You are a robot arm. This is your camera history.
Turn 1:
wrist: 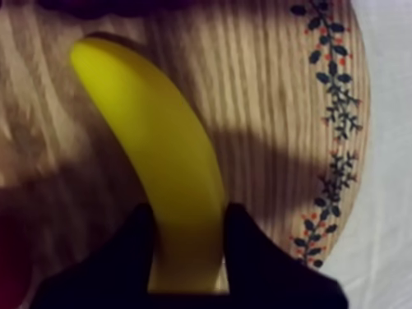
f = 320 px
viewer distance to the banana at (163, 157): 4.5 in
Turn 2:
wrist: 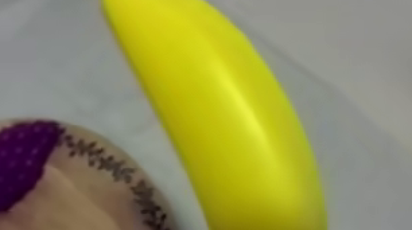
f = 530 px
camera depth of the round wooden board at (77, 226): 18.7 in
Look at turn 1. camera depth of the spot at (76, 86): 4.8 in
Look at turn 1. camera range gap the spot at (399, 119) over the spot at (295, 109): 1.1 in
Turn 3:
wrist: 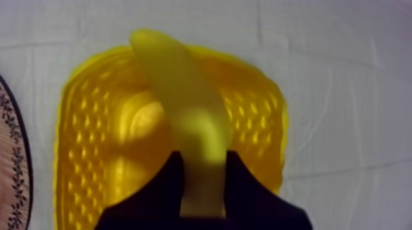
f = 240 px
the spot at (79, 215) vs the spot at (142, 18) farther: The spot at (142, 18)
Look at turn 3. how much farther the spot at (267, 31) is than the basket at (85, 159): 4.3 in
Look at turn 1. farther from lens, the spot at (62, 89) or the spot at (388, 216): The spot at (388, 216)
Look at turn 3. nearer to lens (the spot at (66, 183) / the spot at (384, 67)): The spot at (66, 183)
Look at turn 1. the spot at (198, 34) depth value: 5.0 in
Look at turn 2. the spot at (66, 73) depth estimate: 21.8 in
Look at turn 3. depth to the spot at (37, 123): 9.5 in
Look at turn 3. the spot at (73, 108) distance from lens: 6.5 in
